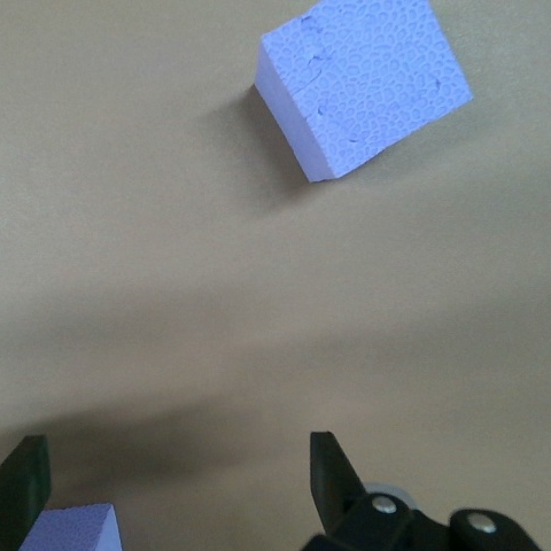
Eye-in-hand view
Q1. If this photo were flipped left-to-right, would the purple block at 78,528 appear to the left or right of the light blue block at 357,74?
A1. right

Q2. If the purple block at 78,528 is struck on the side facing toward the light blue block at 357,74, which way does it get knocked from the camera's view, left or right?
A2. left

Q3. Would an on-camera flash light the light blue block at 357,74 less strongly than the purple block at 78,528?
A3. no

